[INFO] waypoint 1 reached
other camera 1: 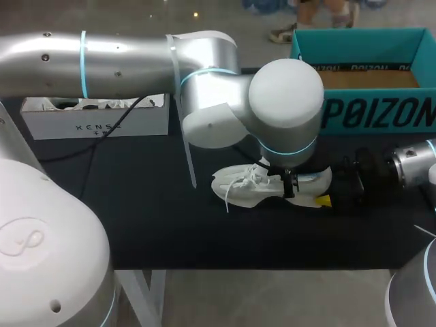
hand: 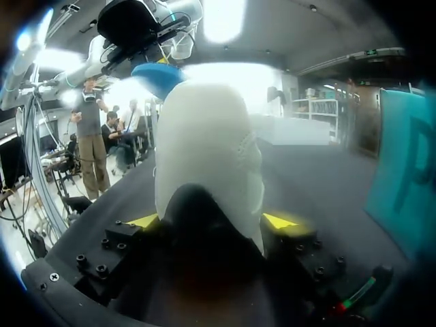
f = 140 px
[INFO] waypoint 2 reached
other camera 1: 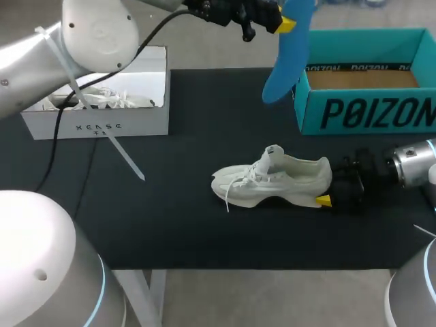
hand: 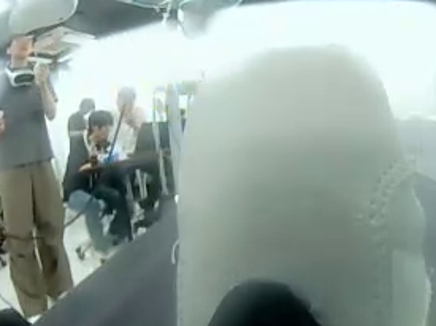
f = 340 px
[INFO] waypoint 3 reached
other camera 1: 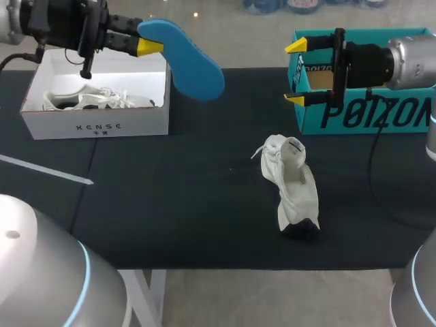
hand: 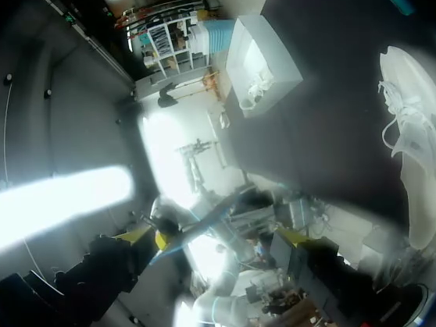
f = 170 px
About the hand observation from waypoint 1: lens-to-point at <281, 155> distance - 0.343 m
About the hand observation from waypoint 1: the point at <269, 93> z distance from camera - 4.243 m
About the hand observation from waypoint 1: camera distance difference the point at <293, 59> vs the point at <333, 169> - 3.025 m
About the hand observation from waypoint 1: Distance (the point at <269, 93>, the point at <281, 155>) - 4.947 m
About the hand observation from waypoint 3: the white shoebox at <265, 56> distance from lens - 0.379 m
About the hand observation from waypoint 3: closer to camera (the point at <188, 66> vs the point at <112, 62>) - the point at <112, 62>
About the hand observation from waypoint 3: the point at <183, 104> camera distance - 4.704 m
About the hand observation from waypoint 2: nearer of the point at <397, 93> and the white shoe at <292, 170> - the white shoe at <292, 170>
